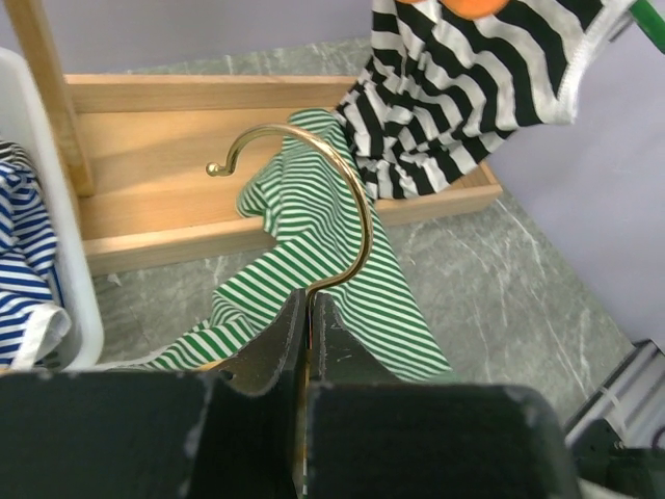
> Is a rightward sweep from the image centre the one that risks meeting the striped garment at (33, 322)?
no
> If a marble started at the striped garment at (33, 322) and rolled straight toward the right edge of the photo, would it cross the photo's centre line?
yes
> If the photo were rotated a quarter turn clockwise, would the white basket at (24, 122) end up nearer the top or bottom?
top
